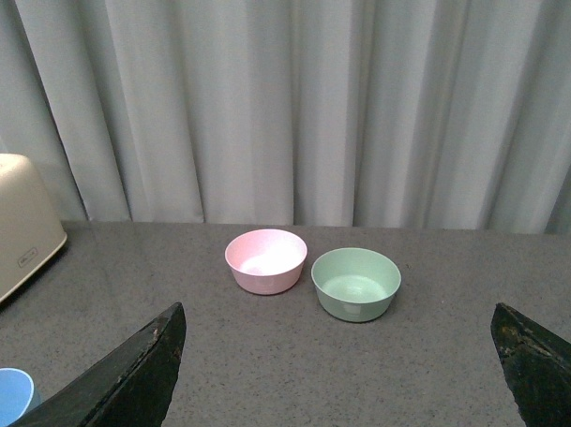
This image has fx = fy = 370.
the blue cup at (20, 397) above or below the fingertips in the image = below
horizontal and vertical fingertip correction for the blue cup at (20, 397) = left 24.7cm, then down 21.2cm
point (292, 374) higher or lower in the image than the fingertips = lower
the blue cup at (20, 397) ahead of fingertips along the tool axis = 12.4cm
